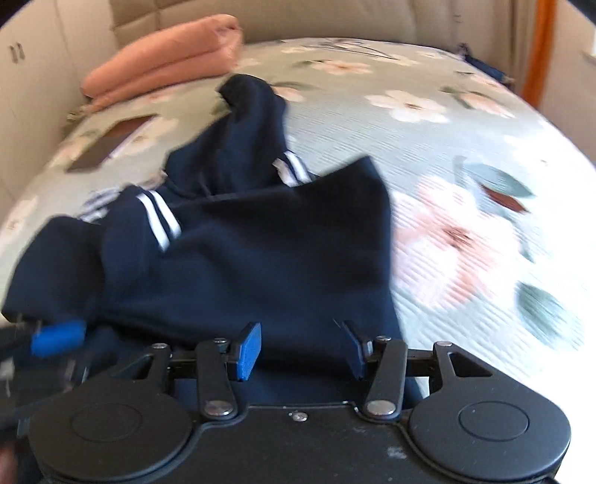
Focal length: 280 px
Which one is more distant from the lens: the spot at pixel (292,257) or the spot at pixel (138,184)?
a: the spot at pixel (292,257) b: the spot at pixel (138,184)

b: the spot at pixel (138,184)

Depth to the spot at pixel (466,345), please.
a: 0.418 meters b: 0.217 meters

b: 0.217 meters

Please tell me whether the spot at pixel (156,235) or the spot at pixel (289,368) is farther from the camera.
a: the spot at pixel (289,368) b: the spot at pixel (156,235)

b: the spot at pixel (156,235)

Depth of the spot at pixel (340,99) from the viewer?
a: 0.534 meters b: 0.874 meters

a: 0.534 meters

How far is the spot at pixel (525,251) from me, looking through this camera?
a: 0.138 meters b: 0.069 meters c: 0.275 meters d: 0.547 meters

c: 0.275 meters

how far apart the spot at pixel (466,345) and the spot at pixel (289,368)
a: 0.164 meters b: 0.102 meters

a: 0.164 meters

